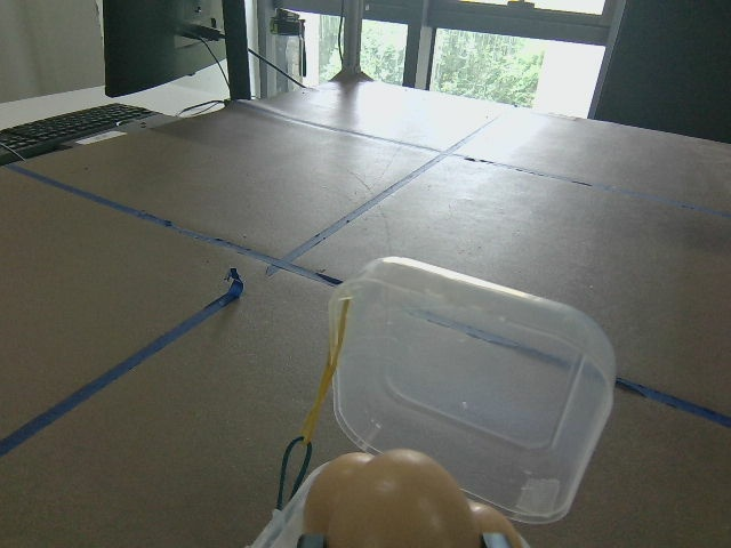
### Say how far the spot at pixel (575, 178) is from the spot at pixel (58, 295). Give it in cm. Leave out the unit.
63.1

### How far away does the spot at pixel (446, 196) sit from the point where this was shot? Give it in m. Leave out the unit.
0.635

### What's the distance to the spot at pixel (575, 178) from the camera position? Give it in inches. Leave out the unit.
28.7

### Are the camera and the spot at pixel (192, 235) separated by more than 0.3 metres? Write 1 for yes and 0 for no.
1

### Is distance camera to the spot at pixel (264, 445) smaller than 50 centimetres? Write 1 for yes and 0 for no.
1

